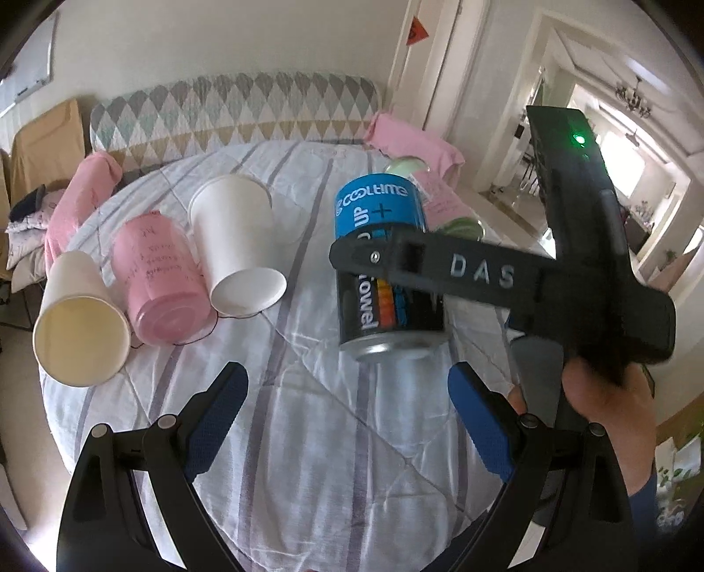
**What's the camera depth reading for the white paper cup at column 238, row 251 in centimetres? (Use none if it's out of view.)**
15.1 centimeters

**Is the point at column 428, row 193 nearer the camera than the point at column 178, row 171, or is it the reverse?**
the point at column 428, row 193

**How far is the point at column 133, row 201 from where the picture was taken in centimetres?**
24.4 centimeters

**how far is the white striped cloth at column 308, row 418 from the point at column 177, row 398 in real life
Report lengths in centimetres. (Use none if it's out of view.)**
8.1 centimeters

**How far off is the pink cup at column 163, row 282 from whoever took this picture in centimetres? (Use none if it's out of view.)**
12.6 centimeters

